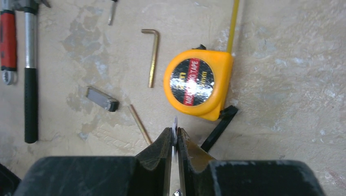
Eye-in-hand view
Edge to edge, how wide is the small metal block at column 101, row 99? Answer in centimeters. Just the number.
1.6

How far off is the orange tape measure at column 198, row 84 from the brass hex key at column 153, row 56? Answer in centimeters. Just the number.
6.7

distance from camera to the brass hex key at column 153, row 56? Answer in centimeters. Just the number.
18.7

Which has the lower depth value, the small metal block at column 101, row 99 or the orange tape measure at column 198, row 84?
orange tape measure

